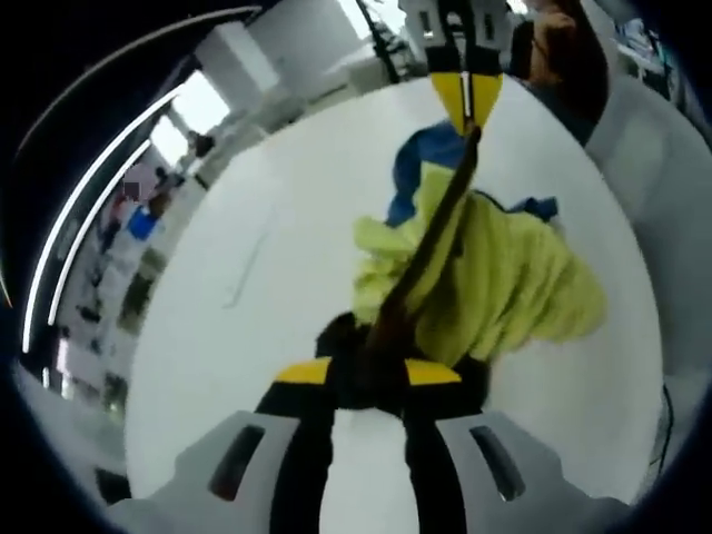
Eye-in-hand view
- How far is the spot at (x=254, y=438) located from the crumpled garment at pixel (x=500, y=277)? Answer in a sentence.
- Going straight from the spot at (x=254, y=438) to the crumpled garment at pixel (x=500, y=277) covers 173 mm.
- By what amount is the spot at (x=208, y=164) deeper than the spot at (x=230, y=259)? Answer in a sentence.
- Seen from the camera, the spot at (x=208, y=164) lies further off than the spot at (x=230, y=259) by about 1470 mm.
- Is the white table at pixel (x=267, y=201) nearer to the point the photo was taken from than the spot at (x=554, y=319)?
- No
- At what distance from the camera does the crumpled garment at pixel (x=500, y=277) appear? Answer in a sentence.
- From where the picture was taken, the crumpled garment at pixel (x=500, y=277) is about 154 mm away.
